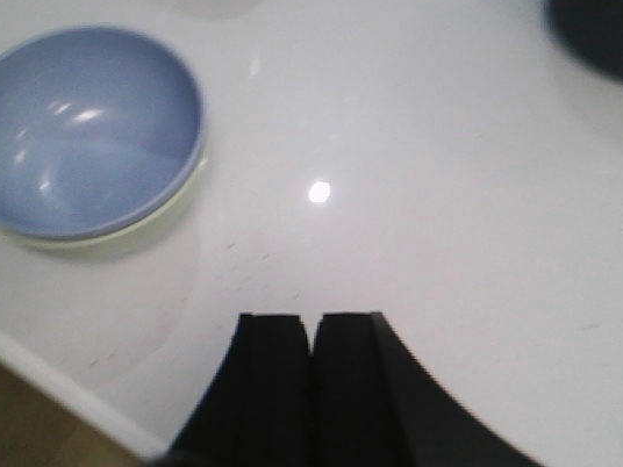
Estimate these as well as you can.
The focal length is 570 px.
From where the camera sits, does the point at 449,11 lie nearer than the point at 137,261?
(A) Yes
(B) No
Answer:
B
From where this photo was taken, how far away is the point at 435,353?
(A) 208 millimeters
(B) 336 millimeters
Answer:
B
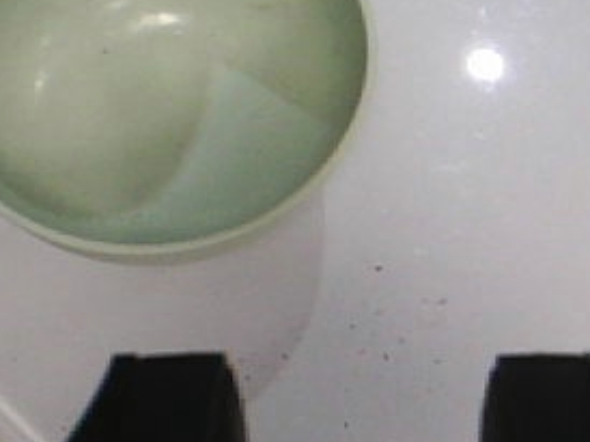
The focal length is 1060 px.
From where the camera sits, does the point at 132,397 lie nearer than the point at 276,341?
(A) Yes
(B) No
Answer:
A
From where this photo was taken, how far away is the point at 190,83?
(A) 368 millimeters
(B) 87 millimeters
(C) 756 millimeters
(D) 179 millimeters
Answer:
A
